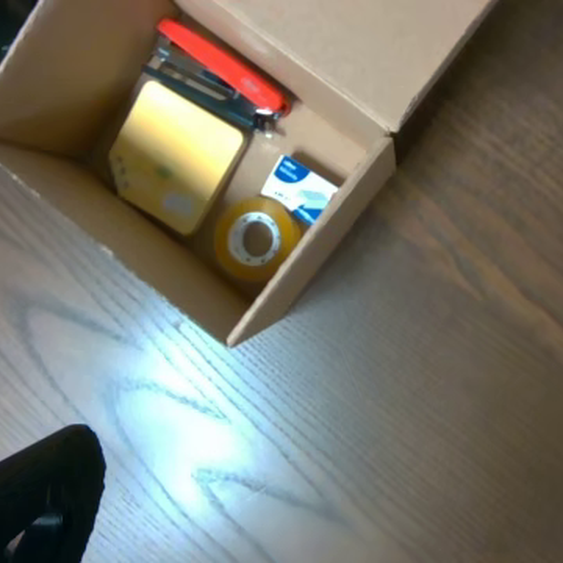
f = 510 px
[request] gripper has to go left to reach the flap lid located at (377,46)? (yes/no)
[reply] no
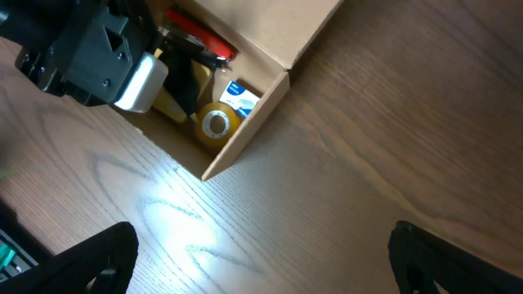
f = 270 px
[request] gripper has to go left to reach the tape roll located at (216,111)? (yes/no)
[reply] yes
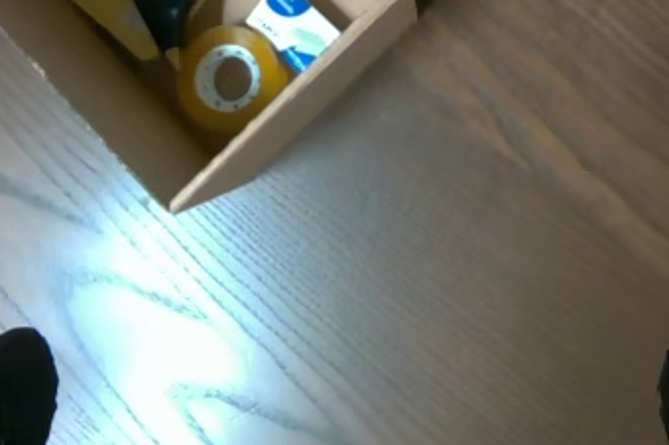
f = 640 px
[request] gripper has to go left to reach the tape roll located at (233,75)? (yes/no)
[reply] yes
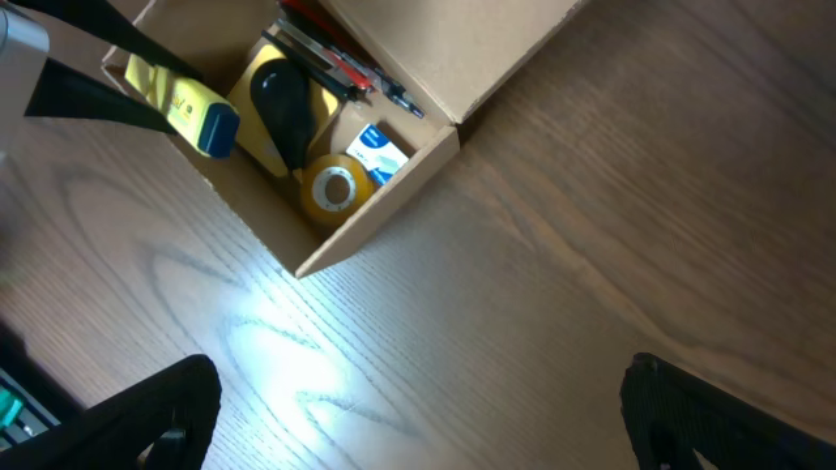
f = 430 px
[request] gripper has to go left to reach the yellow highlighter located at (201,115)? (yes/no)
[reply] yes
